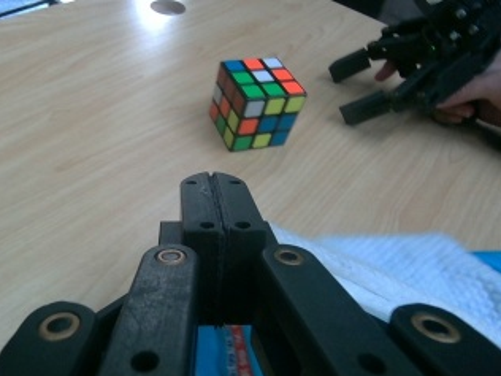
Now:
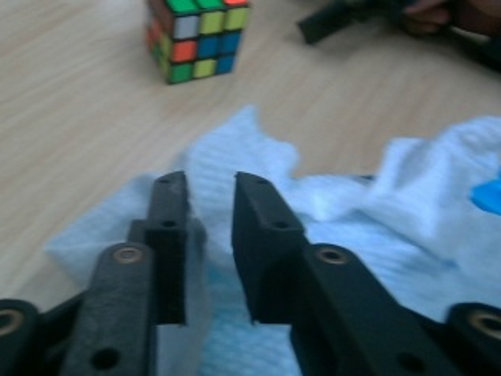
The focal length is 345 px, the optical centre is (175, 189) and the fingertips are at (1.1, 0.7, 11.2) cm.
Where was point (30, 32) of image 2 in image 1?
[114, 97]
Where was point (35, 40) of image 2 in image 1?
[118, 104]
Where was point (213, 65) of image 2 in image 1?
[269, 138]
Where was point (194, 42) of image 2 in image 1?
[257, 120]
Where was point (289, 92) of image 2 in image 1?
[333, 166]
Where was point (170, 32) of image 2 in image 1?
[238, 111]
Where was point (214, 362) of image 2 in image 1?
out of view
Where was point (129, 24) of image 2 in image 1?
[196, 97]
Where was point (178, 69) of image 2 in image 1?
[240, 139]
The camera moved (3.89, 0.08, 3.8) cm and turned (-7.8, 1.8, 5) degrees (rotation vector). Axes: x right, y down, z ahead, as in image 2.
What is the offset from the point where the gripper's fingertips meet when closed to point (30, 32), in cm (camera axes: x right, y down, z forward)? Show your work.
In image 1: (114, 97)
Lens distortion: small
With the camera's turn undone = (114, 97) rotated by (7.8, -1.8, -5) degrees = (89, 50)
Disparity in x = 89 - 30 = 59 px
Pixels from centre = 89 - 175 = -86 px
Depth = (focal length * move right - pixels from centre * move ahead) / disparity = (345 * 3.89 - (-86) * 3.8) / 59 = (1342.05 - (-326.8)) / 59 = 1668.85 / 59 = 28.3 cm
Right of the camera ≈ -12.0 cm
Down from the camera ≈ -13.1 cm
From the fingertips = (right, down, depth) - fingertips = (-12.0, -13.1, 28.3) - (1.1, 0.7, 11.2) = (-13.1, -13.8, 17.1) cm
Between the fingers? no
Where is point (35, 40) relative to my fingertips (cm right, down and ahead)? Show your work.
In image 1: (118, 104)
Lens distortion: small
With the camera's turn undone = (118, 104) rotated by (7.8, -1.8, -5) degrees = (94, 58)
Disparity in x = 94 - 35 = 59 px
Pixels from centre = 94 - 175 = -81 px
Depth = (focal length * move right - pixels from centre * move ahead) / disparity = (345 * 3.89 - (-81) * 3.8) / 59 = (1342.05 - (-307.8)) / 59 = 1649.85 / 59 = 28.0 cm
Right of the camera ≈ -11.5 cm
Down from the camera ≈ -12.3 cm
From the fingertips = (right, down, depth) - fingertips = (-11.5, -12.3, 28.0) - (1.1, 0.7, 11.2) = (-12.6, -13.0, 16.8) cm
Between the fingers? no
